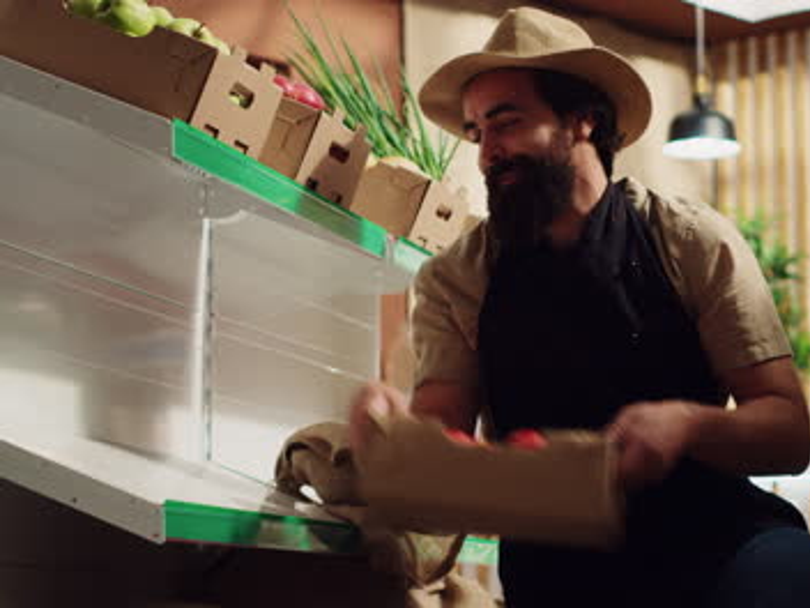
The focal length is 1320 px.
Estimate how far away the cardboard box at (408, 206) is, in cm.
251.4
